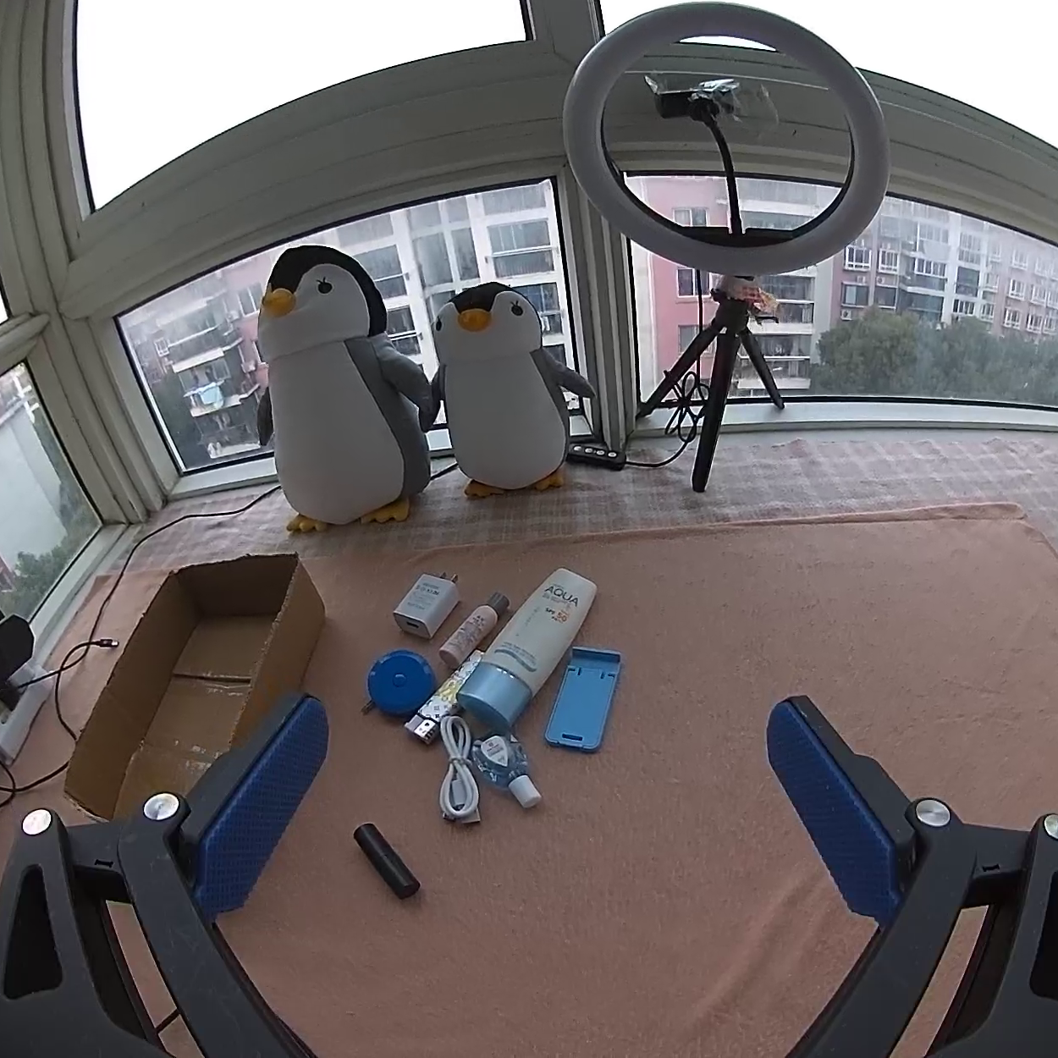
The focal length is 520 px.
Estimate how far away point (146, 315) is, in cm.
52.4
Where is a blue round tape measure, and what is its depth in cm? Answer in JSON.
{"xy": [399, 677], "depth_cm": 36.0}
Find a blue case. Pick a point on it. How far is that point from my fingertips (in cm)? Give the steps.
Where the fingertips would meet: at (549, 690), depth ≈ 12.9 cm
Blue case: at (582, 704), depth ≈ 34.1 cm
Ahead = object depth - fingertip depth = 34.1 - 12.9 = 21.2 cm
Right of the fingertips ≈ 2.4 cm
Down from the fingertips ≈ 7.0 cm
Total distance = √(ahead² + right² + down²) = √(21.2² + 2.4² + 7.0²) = 22.5 cm
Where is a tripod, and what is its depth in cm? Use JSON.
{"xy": [733, 333], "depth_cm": 45.8}
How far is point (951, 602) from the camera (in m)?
0.352
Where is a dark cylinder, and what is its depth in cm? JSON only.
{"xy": [371, 841], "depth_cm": 26.6}
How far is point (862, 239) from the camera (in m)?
0.471
